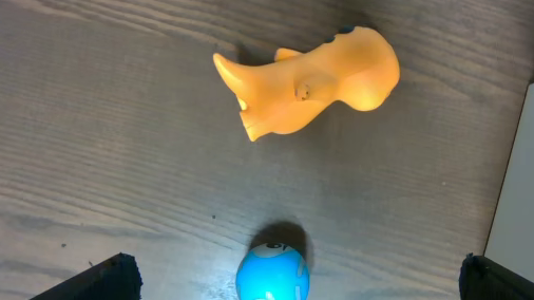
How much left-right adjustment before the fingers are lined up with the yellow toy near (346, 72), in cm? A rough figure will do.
4 cm to the right
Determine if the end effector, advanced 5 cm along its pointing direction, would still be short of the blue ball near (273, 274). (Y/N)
Y
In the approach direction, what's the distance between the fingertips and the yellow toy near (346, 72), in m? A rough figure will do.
About 0.19 m
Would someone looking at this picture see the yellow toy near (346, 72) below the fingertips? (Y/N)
N
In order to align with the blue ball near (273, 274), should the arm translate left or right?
Left
